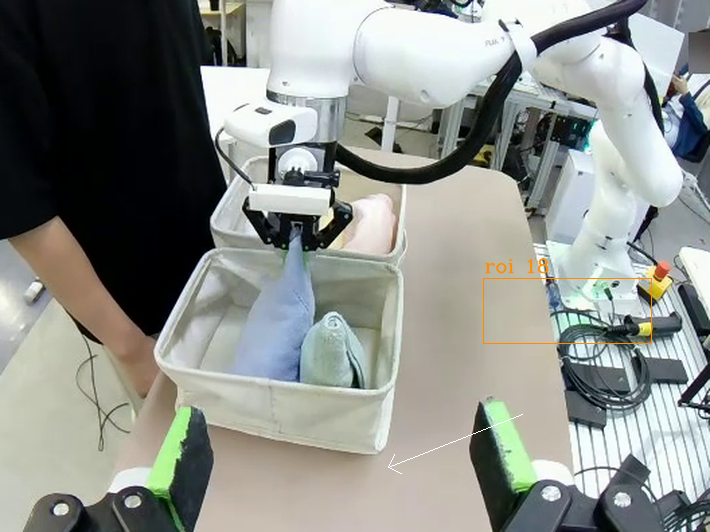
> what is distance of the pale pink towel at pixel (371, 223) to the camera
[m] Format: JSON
{"answer_m": 0.775}
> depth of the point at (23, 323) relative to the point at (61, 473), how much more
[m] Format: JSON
{"answer_m": 0.444}
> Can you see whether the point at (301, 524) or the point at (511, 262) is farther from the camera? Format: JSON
{"answer": "point at (511, 262)"}
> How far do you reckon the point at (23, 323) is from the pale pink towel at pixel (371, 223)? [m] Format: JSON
{"answer_m": 1.744}
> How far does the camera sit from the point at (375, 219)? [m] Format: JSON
{"answer_m": 0.782}
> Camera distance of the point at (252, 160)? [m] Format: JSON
{"answer_m": 0.827}
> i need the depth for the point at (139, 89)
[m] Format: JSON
{"answer_m": 0.549}
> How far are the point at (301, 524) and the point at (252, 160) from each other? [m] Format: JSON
{"answer_m": 0.594}
